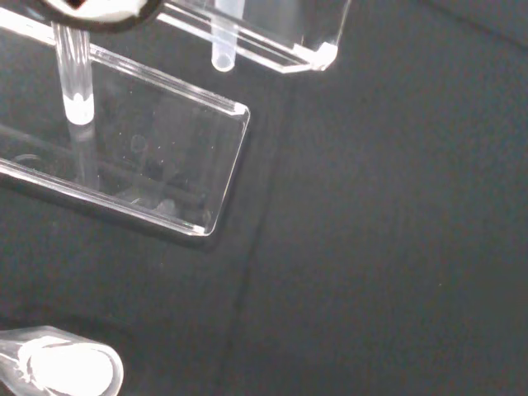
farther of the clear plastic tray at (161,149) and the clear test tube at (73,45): the clear plastic tray
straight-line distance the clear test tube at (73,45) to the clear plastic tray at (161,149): 10 centimetres
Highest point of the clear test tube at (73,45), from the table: 10 centimetres
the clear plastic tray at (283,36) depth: 15 centimetres
